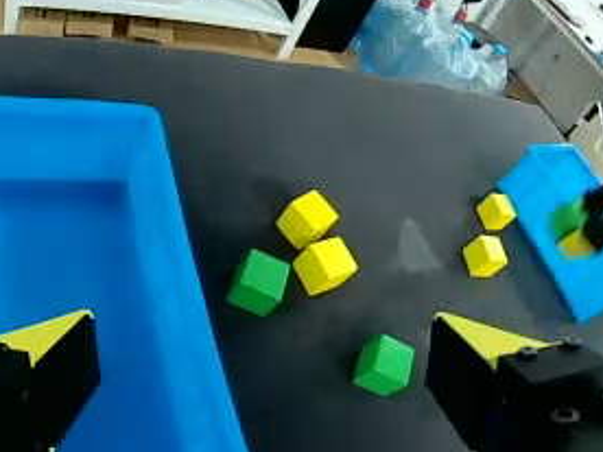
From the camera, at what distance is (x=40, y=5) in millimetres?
1177

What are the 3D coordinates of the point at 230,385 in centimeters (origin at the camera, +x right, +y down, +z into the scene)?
(-4.2, 10.2, 27.6)

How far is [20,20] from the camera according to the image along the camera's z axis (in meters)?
1.204

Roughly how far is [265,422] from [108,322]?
11.5 centimetres

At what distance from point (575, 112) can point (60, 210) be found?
3.143 metres

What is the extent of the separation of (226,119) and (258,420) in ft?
0.860

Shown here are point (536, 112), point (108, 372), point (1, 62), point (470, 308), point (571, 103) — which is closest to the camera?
point (108, 372)

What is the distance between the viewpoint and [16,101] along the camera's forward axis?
231 mm

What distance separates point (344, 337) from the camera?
0.337 meters

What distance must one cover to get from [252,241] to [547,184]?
372 mm

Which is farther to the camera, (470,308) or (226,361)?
(470,308)

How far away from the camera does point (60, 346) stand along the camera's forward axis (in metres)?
0.085

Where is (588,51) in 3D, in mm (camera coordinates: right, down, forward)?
(1716, -933, 2174)

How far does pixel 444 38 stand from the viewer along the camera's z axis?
1.772 meters

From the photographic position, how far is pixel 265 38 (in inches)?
72.19

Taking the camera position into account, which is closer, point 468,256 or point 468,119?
point 468,256

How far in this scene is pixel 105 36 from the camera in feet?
4.435

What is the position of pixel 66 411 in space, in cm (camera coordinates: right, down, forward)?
(-4.9, 4.2, 8.4)

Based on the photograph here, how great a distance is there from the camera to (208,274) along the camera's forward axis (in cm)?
31.4

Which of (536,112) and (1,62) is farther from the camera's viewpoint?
(536,112)

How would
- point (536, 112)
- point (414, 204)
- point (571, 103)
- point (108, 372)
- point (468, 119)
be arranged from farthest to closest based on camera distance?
point (571, 103), point (536, 112), point (468, 119), point (414, 204), point (108, 372)

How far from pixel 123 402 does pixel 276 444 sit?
0.097 metres

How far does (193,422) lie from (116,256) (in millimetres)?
122
